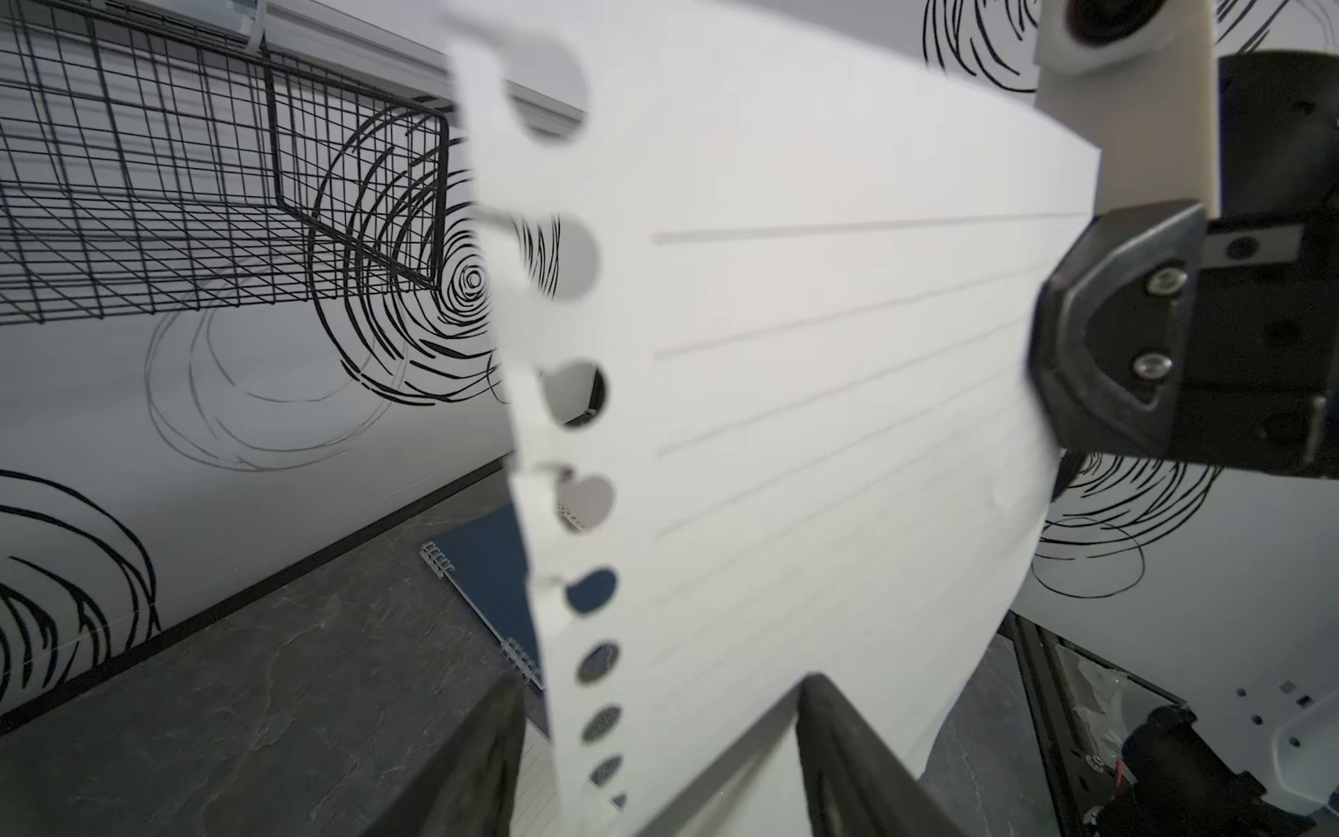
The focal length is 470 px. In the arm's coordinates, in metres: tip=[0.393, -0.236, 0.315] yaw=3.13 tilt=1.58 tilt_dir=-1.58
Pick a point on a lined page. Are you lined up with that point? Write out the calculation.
Lined page: at (834, 213)
Going straight down, the gripper lands at: (665, 687)
Gap right in the image ≈ 0.000 m
Gap up in the image ≈ -0.002 m
Image right, in the arm's axes = (cos(yaw), sin(yaw)) = (cos(3.13), sin(3.13)) = (-1.000, 0.012)
Image up, in the arm's axes = (-sin(yaw), cos(yaw)) = (-0.012, -1.000)
Move = gap right * image right + gap up * image up = 0.000 * (-1.000, 0.012) + (-0.002) * (-0.012, -1.000) = (0.000, 0.002) m
Target = tip + move = (0.393, -0.236) + (0.000, 0.002) = (0.393, -0.234) m
Distance to move = sqrt(0.000^2 + 0.002^2) = 0.002 m
Lined up (within 0.02 m)? 0.002 < 0.02, so yes
